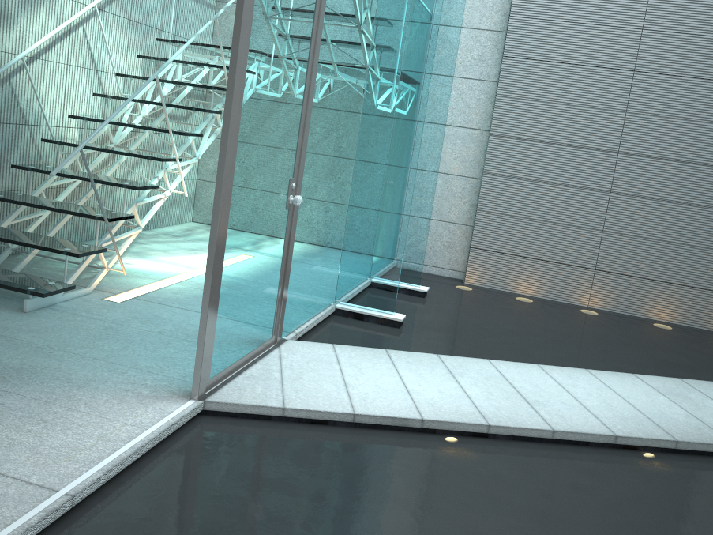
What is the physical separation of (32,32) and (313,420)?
9.87ft

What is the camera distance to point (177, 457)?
229 cm

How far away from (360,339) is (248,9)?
6.59 ft

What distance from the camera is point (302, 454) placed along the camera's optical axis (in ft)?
8.00

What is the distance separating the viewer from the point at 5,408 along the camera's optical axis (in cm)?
233

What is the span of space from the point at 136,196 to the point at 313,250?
8.09 ft

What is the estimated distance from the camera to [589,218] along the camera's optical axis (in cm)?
551

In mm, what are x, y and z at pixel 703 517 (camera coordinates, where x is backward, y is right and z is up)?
(-2424, 1176, -845)

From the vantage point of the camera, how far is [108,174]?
167 inches

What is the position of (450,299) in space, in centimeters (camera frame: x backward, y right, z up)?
(-516, 69, -24)

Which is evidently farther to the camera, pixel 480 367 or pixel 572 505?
pixel 480 367

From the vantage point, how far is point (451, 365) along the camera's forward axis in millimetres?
3449

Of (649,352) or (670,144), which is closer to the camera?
(649,352)

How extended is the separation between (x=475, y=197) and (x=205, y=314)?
3.76 metres

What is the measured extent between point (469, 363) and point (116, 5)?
3.48 metres

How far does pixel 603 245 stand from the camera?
18.1 ft

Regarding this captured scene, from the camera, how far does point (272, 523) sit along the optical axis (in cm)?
201

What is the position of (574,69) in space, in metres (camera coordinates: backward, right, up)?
(-5.37, 1.69, 1.53)

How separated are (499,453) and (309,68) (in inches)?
71.3

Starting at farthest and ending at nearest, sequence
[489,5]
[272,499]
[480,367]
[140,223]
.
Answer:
1. [489,5]
2. [140,223]
3. [480,367]
4. [272,499]

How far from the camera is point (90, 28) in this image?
15.1 feet

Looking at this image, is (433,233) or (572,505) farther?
(433,233)

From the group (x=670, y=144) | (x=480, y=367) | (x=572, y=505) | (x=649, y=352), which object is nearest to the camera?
(x=572, y=505)
